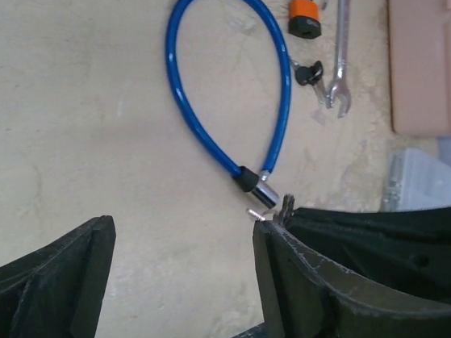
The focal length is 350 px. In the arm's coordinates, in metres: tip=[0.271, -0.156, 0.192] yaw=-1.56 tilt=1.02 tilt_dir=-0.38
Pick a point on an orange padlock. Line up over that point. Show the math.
Orange padlock: pixel (304, 12)
Going straight down, the gripper lands at: (81, 207)
Offset right in the image ≈ 0.259 m
Offset up in the image ≈ 0.238 m
Image right, in the arm's axes = (cos(yaw), sin(yaw)) = (cos(-1.56), sin(-1.56)) = (0.011, -1.000)
Image up, in the arm's axes = (-sin(yaw), cos(yaw)) = (1.000, 0.011)
Move = offset right * image right + offset up * image up = 0.259 * (0.011, -1.000) + 0.238 * (1.000, 0.011) = (0.241, -0.256) m
New position = tip + move = (0.271, -0.156) + (0.241, -0.256) = (0.512, -0.412) m
Length of the move = sqrt(0.241^2 + (-0.256)^2) = 0.352 m
Lined up already (within 0.02 m)? 0.352 >= 0.02, so no
